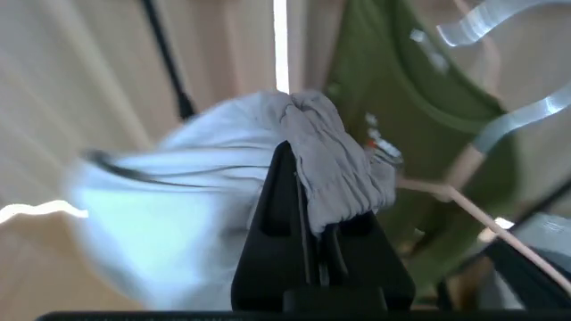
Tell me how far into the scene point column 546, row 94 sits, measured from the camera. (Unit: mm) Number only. 547
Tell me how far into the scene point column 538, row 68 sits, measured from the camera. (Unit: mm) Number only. 503
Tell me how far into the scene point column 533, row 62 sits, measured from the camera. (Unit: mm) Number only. 496
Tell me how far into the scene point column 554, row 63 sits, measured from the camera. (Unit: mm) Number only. 495
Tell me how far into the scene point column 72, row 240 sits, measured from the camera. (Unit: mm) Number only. 1224
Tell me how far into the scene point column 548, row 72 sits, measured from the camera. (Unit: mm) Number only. 509
